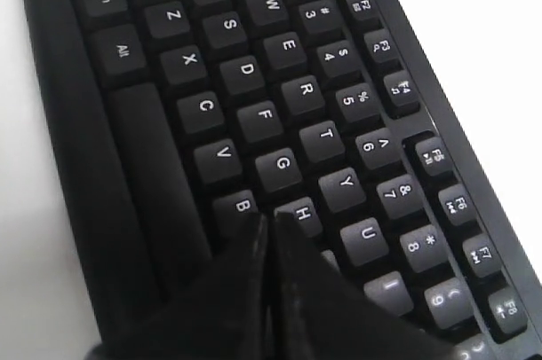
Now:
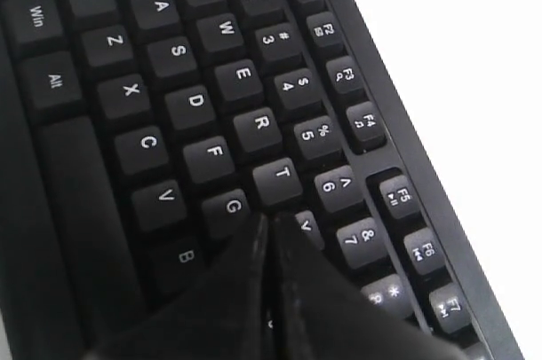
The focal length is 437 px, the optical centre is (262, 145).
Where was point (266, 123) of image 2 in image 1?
[310, 90]
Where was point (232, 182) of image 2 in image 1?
[281, 141]
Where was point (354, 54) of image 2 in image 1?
[389, 27]
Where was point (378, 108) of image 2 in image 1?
[412, 77]
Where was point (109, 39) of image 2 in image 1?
[169, 14]
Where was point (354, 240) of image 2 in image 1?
[393, 194]
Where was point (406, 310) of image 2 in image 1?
[441, 256]
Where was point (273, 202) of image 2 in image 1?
[318, 160]
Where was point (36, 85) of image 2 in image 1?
[106, 54]
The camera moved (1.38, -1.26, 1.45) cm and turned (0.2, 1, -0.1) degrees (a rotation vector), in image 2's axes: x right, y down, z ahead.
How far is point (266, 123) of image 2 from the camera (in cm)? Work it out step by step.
Same point in image 1: (310, 90)
Lens distortion: small
With the camera's turn undone = (310, 90) rotated by (-0.2, -1, 0.1) degrees = (302, 92)
Disparity in x = 302 − 266 = 36 px
Pixels from centre = 302 − 262 = 40 px
Depth = (focal length × move right − pixels from centre × move ahead) / disparity = (437 × 1.38 − 40 × 1.45) / 36 = (603.06 − 58) / 36 = 545.06 / 36 = 15.1 cm
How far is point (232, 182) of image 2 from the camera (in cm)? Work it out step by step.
Same point in image 1: (281, 141)
Lens distortion: small
With the camera's turn undone = (281, 141) rotated by (-0.2, -1, 0.1) degrees = (273, 143)
Disparity in x = 273 − 232 = 41 px
Pixels from centre = 273 − 262 = 11 px
Depth = (focal length × move right − pixels from centre × move ahead) / disparity = (437 × 1.38 − 11 × 1.45) / 41 = (603.06 − 15.95) / 41 = 587.11 / 41 = 14.3 cm
